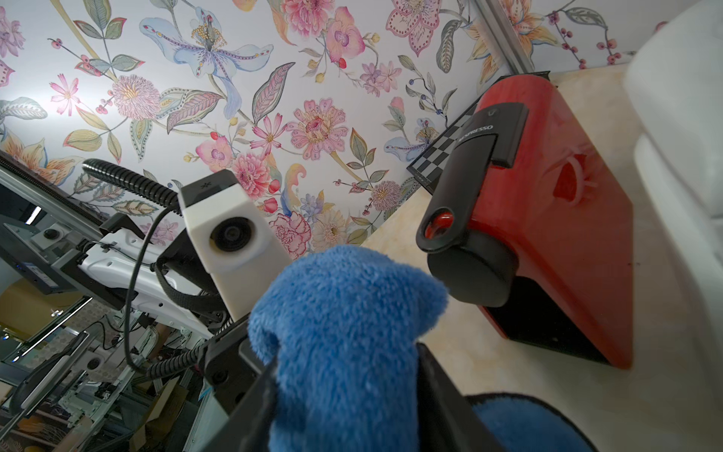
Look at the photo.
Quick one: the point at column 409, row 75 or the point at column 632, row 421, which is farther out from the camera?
The point at column 409, row 75 lies farther out.

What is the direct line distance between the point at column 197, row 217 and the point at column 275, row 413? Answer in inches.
My estimate is 3.3 in.

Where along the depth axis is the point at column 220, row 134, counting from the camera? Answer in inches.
24.9 in or so.

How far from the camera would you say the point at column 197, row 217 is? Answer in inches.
The depth is 4.5 in.

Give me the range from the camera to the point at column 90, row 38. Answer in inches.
21.3 in from the camera.

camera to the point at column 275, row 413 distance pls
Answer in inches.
Roughly 2.7 in.

